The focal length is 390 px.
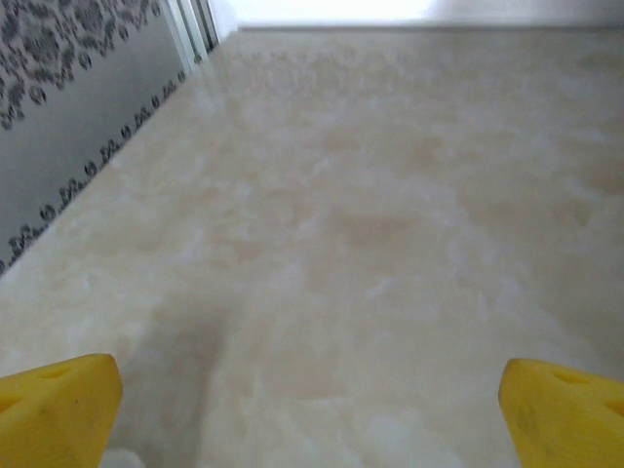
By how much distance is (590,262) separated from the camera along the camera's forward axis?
0.626ft

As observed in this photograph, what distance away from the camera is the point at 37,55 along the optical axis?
0.989ft

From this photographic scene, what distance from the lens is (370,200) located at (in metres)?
0.239

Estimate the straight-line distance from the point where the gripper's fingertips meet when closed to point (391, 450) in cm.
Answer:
8.1

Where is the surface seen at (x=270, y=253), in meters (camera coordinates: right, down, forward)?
(-0.020, 0.009, 0.222)

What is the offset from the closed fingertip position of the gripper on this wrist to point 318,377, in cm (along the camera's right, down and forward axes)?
(0.5, 2.9, 7.8)

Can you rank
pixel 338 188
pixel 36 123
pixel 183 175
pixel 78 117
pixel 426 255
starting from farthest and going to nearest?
pixel 78 117
pixel 36 123
pixel 183 175
pixel 338 188
pixel 426 255

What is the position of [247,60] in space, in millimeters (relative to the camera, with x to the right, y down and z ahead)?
(-60, -180, 390)

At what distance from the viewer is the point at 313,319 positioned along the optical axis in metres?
0.191

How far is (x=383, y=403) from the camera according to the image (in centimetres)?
16.1

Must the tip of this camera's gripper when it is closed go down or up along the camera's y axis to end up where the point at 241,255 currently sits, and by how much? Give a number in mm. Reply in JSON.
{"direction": "up", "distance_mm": 23}

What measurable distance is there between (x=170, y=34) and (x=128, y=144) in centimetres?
20.2

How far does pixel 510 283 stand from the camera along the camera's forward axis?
189 millimetres

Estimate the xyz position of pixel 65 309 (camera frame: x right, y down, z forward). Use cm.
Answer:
(-13.5, 4.1, 21.4)

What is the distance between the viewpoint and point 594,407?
6.8 cm

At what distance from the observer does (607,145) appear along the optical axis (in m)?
0.243

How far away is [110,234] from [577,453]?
0.255m

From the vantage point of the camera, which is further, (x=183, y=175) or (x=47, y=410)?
(x=183, y=175)

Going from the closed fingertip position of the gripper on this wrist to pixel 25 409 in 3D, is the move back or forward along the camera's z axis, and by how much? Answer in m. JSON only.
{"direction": "back", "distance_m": 0.027}

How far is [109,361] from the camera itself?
0.092 metres

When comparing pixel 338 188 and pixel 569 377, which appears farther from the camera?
pixel 338 188

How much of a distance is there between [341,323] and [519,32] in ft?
1.119

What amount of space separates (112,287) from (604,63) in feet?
1.300

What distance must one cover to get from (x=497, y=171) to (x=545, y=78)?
0.406 ft

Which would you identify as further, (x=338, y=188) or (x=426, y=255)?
(x=338, y=188)

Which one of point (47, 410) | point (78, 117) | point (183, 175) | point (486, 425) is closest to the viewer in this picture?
point (47, 410)

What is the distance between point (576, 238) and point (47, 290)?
299 millimetres
